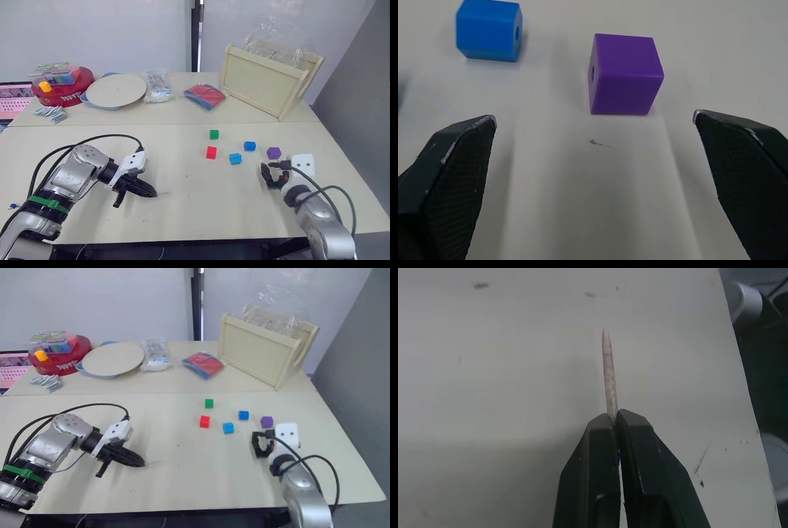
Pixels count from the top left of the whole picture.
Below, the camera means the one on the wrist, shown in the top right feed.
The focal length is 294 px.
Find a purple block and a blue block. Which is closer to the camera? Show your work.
Purple block: pixel (624, 73), depth ≈ 12.9 cm
Blue block: pixel (489, 28), depth ≈ 15.3 cm
Depths: 12.9 < 15.3
Closer to the camera: purple block
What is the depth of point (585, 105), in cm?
15.5
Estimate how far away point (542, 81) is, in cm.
16.3
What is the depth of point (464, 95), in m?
0.150
